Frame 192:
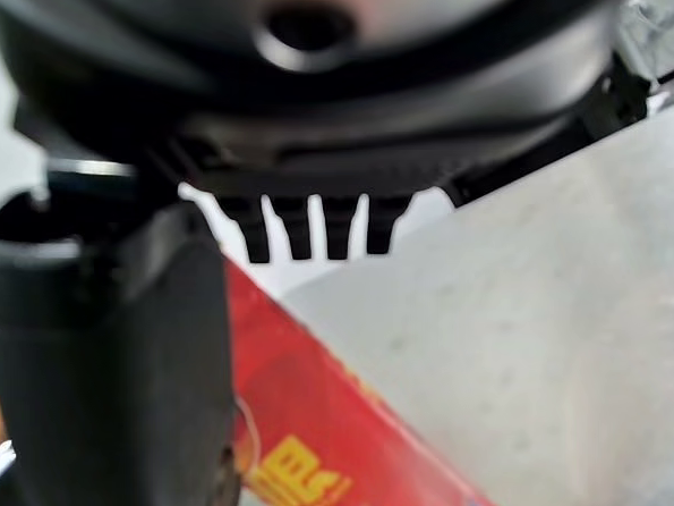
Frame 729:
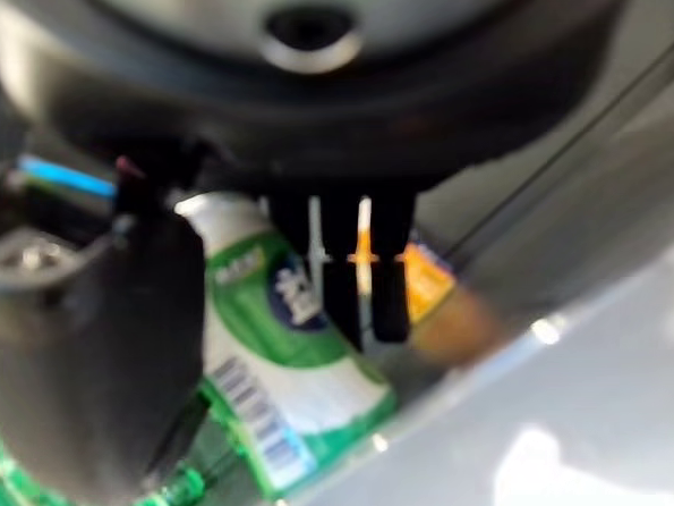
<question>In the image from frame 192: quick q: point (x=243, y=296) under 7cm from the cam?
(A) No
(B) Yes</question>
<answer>(A)</answer>
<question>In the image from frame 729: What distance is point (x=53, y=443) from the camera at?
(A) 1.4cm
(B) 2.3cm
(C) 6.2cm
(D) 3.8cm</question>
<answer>(C)</answer>
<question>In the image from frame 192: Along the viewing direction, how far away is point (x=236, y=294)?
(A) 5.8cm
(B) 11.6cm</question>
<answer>(B)</answer>
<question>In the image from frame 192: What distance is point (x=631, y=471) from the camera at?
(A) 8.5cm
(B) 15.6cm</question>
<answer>(B)</answer>
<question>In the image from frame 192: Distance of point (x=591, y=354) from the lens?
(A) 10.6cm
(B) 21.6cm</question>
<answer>(B)</answer>
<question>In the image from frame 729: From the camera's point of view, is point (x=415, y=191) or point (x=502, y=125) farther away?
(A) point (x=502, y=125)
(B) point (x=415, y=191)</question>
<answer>(B)</answer>
